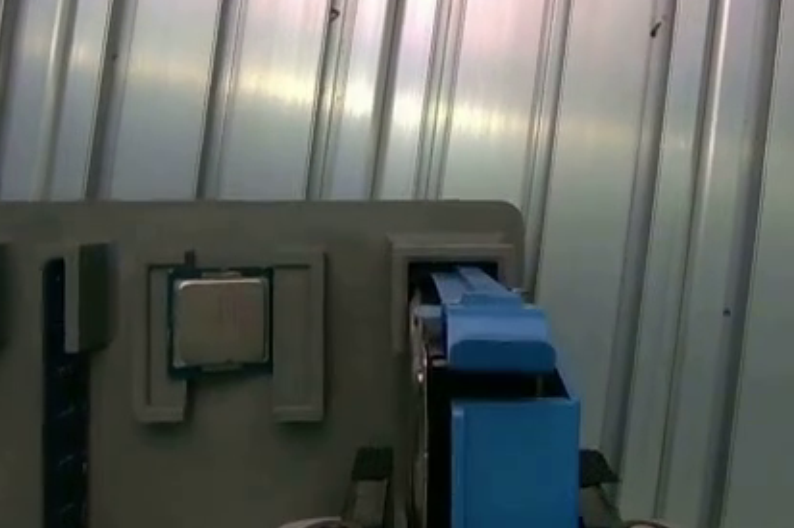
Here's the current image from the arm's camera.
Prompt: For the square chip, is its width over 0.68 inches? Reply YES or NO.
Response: YES

